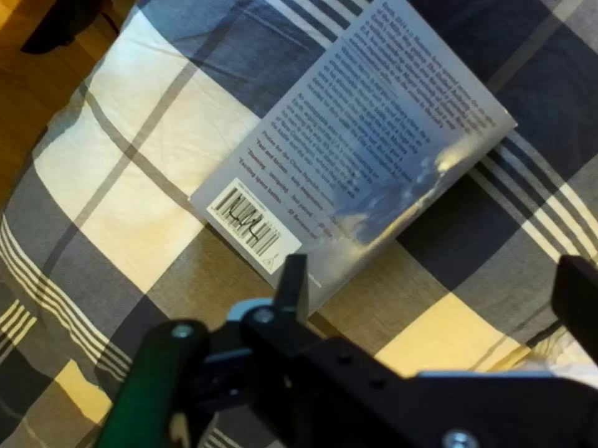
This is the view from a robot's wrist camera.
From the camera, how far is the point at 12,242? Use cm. 41.1
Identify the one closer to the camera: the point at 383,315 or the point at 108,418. point at 108,418
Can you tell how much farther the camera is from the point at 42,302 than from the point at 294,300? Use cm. 28.4
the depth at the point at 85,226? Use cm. 36.3
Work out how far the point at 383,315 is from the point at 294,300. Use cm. 19.6
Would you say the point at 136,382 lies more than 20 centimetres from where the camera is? no
